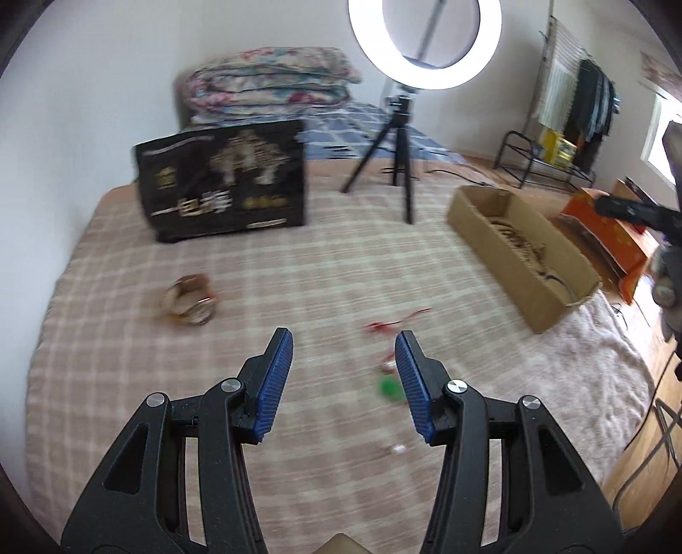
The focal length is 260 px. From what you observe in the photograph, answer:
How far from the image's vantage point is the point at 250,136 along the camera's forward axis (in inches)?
10.84

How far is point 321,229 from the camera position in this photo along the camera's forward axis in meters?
0.370

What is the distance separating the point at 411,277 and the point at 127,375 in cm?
34.4

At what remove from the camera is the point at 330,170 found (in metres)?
0.519

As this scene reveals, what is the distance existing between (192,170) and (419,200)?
38.3 centimetres

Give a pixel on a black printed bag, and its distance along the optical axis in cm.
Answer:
[226, 181], 30.4 cm

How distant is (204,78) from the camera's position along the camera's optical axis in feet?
2.353

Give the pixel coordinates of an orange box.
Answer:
[610,235]

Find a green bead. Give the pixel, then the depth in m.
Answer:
(390, 388), 0.213 m

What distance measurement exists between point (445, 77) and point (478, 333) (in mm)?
363

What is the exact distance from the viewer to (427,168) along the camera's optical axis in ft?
1.951

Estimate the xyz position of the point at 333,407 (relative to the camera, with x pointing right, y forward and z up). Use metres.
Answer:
(-0.007, 0.199, -0.116)

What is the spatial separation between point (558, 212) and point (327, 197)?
1887mm

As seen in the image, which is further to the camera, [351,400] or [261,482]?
[351,400]

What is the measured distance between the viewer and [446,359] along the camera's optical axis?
23.8 centimetres

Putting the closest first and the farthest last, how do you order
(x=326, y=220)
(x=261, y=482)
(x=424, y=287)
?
(x=261, y=482)
(x=424, y=287)
(x=326, y=220)

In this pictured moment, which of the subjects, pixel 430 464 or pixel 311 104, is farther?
pixel 311 104

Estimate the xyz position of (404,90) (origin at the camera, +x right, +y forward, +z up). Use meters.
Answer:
(0.091, 0.312, 0.259)

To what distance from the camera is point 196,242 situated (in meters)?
0.325

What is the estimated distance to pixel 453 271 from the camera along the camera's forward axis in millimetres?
332
